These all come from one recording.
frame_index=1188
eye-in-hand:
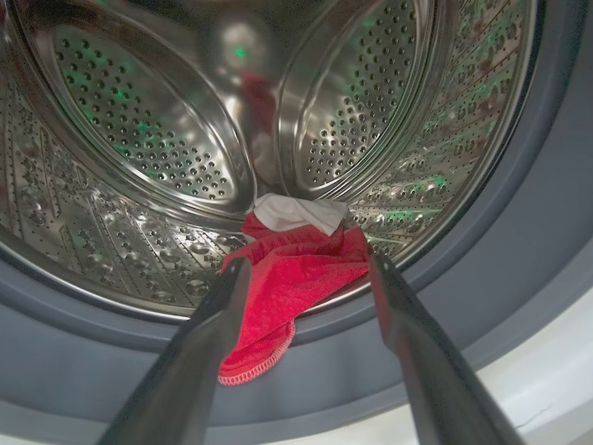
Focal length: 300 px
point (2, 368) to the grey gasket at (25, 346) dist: 1.6 cm.
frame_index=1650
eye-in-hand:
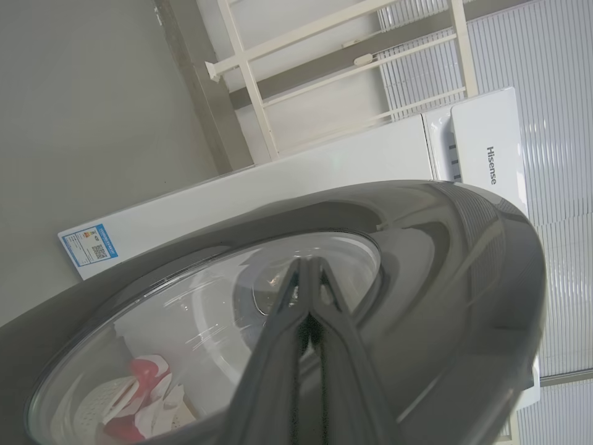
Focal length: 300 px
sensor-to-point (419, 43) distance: 97.2 cm.
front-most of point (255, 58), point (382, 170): Point (382, 170).
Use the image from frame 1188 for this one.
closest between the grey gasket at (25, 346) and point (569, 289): Point (569, 289).
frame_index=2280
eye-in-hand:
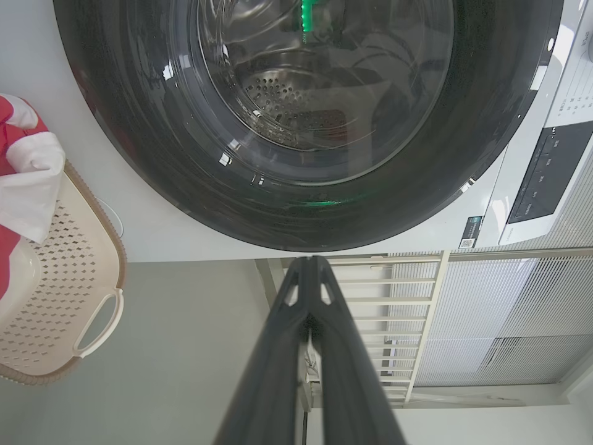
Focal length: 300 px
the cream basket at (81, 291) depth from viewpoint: 46.1 cm.
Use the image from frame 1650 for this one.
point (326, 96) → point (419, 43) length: 36.1 cm.
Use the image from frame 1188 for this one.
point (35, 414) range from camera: 15.1 cm.
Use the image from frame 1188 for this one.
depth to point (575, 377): 15.8 cm.
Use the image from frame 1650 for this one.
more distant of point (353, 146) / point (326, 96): Point (326, 96).
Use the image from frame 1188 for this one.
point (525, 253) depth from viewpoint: 11.7 cm.
